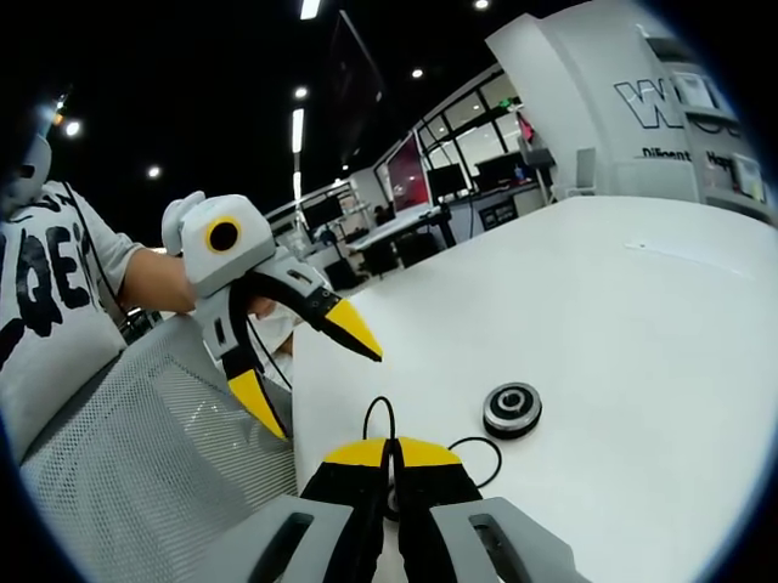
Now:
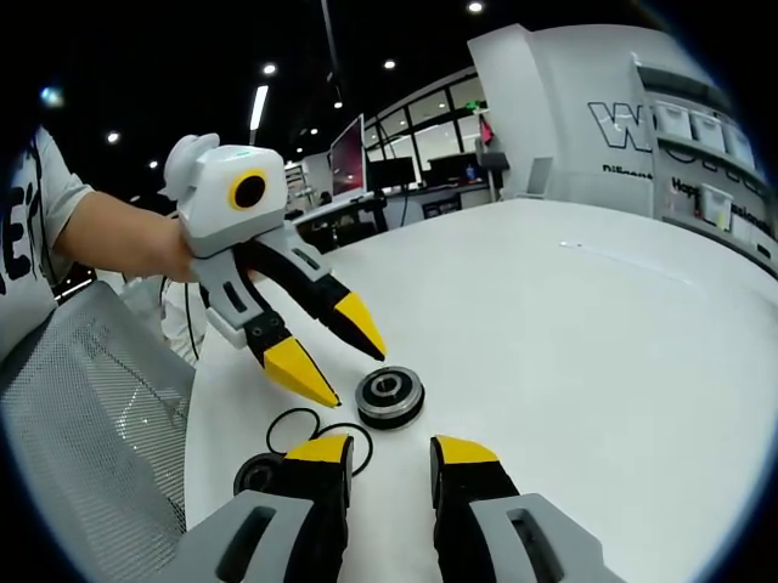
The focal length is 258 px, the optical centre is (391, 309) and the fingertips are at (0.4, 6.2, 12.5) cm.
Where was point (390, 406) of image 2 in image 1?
[515, 419]
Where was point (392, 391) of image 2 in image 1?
[516, 406]
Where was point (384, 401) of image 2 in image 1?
[511, 414]
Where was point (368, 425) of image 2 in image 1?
[494, 438]
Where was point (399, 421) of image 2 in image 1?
[520, 433]
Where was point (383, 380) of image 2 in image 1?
[508, 395]
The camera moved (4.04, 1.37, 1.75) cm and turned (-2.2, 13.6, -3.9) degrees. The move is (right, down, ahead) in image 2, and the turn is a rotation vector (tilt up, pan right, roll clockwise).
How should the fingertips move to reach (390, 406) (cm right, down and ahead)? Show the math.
Same point in image 1: (515, 419)
Lens distortion: too large to triangulate
Depth ~ 14.1 cm
Right of the camera ~ 0.0 cm
Down from the camera ~ 5.6 cm
Offset = (right, down, depth) - fingertips = (0.0, 5.6, 14.1) - (0.4, 6.2, 12.5) = (-0.4, -0.6, 1.6) cm
Between the fingers? no
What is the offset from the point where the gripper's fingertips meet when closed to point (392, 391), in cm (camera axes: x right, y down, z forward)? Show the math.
Same point in image 1: (516, 406)
Lens distortion: too large to triangulate
Depth ~ 14.7 cm
Right of the camera = (x - centre x) * depth / focal length = (392 - 391) * 14.7 / 258 = 0.1 cm
Down from the camera = (y - centre y) * depth / focal length = (391 - 309) * 14.7 / 258 = 4.7 cm
Offset = (right, down, depth) - fingertips = (0.1, 4.7, 14.7) - (0.4, 6.2, 12.5) = (-0.3, -1.5, 2.2) cm
Between the fingers? no
